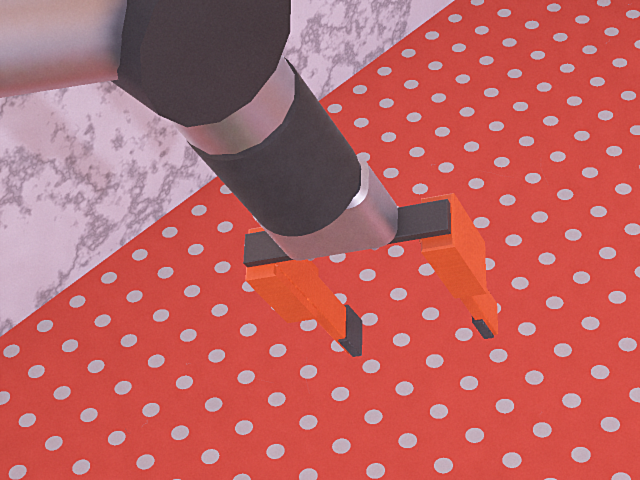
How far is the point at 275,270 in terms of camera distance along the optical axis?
68.6cm

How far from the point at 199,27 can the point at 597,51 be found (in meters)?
0.906

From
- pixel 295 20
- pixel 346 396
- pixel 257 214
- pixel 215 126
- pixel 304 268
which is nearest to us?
pixel 215 126

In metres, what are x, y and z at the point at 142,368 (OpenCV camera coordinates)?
(-0.145, 0.105, 1.112)

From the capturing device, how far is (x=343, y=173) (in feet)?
1.993

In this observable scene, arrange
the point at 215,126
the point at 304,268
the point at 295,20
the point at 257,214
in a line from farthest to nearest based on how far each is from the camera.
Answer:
the point at 295,20, the point at 304,268, the point at 257,214, the point at 215,126

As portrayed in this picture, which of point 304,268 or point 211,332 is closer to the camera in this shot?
point 304,268

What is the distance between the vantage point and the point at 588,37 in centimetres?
134.7

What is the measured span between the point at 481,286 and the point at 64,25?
0.297 meters

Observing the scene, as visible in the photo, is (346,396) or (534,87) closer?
(346,396)

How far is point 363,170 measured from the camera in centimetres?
62.9

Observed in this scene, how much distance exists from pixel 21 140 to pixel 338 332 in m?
0.428

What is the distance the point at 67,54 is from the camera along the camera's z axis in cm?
46.9

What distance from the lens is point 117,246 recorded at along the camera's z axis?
3.983ft

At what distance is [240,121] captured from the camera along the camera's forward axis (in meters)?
0.546

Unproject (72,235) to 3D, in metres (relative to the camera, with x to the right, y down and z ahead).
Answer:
(-0.213, -0.004, 1.167)

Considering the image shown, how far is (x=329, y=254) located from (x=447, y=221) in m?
0.060

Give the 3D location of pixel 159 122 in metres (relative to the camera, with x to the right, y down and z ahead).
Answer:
(-0.140, -0.102, 1.183)

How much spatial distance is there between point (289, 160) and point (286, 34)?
72mm

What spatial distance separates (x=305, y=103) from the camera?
1.877 feet

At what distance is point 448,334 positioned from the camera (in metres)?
1.096

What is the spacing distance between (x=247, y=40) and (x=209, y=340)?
25.25 inches
